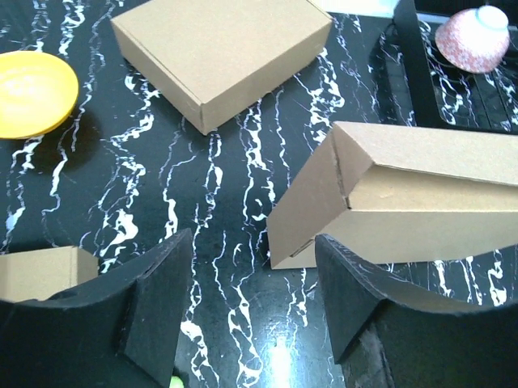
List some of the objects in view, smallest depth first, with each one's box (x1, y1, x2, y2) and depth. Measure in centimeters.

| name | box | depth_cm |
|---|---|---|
| small cardboard box | [267, 122, 518, 268] | 19.9 |
| small cardboard box | [0, 247, 98, 302] | 28.5 |
| yellow plate | [0, 51, 79, 139] | 39.4 |
| small cardboard box | [112, 0, 332, 135] | 40.8 |
| pink floral bowl | [435, 6, 510, 74] | 49.2 |
| black dish rack | [393, 0, 518, 135] | 52.5 |

